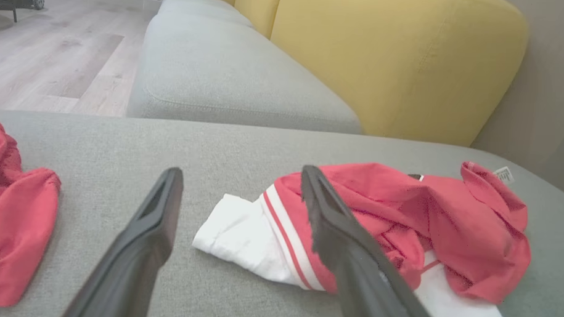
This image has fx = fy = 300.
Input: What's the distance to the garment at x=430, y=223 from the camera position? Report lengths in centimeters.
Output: Close to 28.3 centimeters.
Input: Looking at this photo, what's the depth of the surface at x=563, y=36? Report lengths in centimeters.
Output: About 73.9 centimeters.
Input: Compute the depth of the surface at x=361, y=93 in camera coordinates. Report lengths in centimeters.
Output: The camera is 86.9 centimeters from the surface at x=361, y=93.
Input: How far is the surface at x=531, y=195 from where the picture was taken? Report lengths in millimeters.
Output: Its depth is about 539 millimeters.
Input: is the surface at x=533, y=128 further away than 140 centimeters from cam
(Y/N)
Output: N
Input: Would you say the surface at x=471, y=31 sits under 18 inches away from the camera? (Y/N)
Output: N
